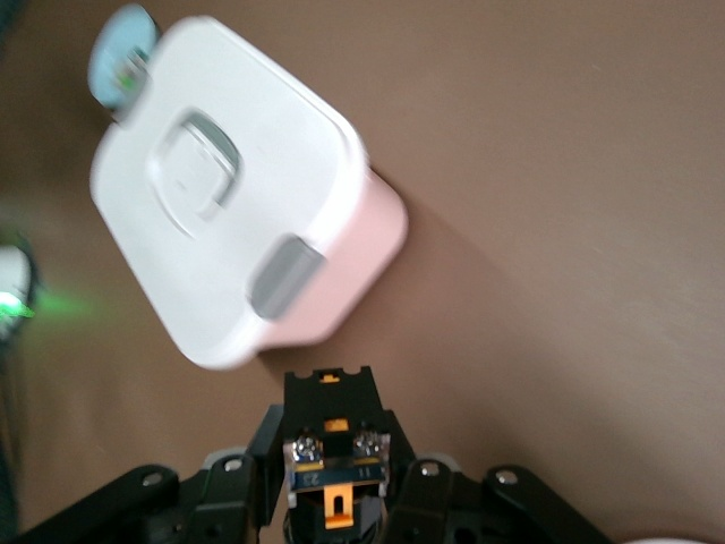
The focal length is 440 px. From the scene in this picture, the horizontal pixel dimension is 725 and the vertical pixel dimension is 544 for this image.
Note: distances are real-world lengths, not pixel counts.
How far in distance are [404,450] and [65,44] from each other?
4.101 feet

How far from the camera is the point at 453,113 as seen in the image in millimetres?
452

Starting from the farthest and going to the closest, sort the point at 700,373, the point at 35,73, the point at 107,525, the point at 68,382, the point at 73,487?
1. the point at 35,73
2. the point at 68,382
3. the point at 73,487
4. the point at 700,373
5. the point at 107,525

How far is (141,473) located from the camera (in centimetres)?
11.1

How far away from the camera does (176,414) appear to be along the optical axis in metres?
0.588

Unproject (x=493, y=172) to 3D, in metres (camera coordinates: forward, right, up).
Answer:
(0.419, 0.123, 0.097)

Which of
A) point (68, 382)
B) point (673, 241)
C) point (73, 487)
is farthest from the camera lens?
point (68, 382)

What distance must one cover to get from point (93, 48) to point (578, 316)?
1.061 metres

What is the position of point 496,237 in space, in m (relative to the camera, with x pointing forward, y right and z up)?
(0.406, 0.122, 0.034)

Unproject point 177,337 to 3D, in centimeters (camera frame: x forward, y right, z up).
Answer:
(37.7, -16.2, -5.4)

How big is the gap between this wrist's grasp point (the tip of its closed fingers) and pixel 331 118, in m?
0.240

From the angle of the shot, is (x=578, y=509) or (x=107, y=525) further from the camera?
(x=578, y=509)

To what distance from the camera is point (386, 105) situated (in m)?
0.497

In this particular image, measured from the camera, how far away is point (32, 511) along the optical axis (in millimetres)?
724

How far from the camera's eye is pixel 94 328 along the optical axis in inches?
28.56

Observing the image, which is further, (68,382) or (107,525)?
(68,382)

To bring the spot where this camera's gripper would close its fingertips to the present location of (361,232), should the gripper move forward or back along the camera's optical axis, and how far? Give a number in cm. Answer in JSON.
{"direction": "forward", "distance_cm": 20.4}

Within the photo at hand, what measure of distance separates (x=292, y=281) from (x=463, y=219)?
7.48 inches

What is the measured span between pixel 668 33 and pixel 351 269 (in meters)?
0.332

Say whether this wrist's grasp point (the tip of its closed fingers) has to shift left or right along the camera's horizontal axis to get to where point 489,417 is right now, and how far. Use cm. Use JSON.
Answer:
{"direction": "right", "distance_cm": 12.0}

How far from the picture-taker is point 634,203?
0.353m

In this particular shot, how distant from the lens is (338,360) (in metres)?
0.473

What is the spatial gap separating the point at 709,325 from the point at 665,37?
9.42 inches

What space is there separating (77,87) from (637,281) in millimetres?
1080

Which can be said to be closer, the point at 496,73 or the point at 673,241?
the point at 673,241

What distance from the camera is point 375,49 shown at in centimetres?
52.1

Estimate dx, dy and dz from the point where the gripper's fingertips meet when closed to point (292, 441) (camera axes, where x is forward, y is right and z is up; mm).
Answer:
(-44, -9, 14)
